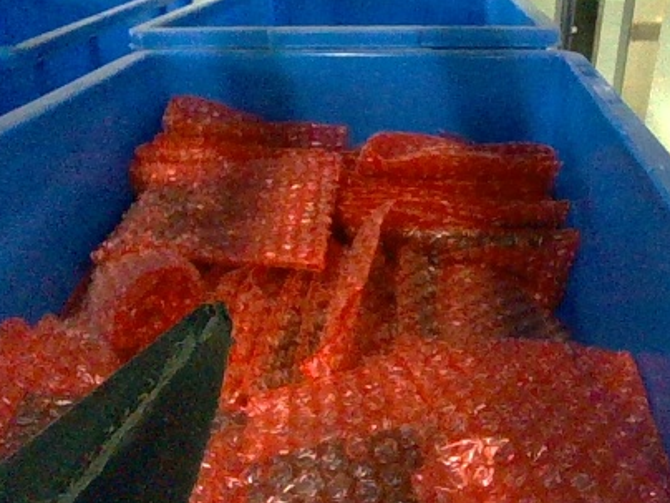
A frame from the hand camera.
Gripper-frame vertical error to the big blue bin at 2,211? The gripper's vertical error to the big blue bin at 2,211, expressed in its own frame, is 0.117 metres down.
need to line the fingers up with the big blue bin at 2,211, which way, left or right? With respect to the fingers, the big blue bin at 2,211 is located on the left.
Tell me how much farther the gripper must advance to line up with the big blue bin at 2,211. In the pointing direction, the distance still to close between the jaws and the big blue bin at 2,211 is 0.201 metres.
